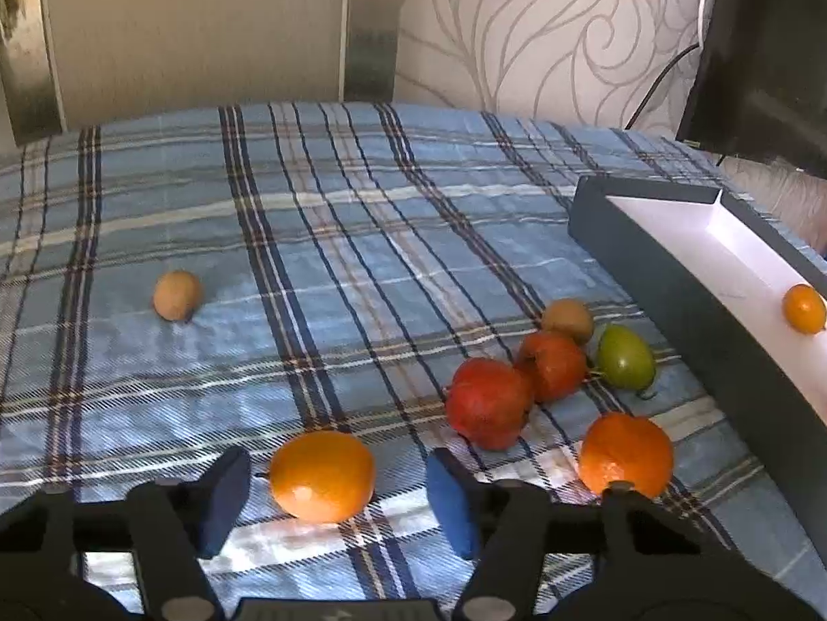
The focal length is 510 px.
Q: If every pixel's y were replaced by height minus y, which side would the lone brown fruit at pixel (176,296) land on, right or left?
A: Left.
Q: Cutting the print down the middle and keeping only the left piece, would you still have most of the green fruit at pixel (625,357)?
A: No.
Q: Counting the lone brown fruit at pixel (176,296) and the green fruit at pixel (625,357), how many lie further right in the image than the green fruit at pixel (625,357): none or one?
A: None.
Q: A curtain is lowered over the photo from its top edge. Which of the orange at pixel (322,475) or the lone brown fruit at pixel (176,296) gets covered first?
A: The lone brown fruit.
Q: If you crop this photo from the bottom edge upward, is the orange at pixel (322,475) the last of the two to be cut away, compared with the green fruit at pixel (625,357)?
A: No.
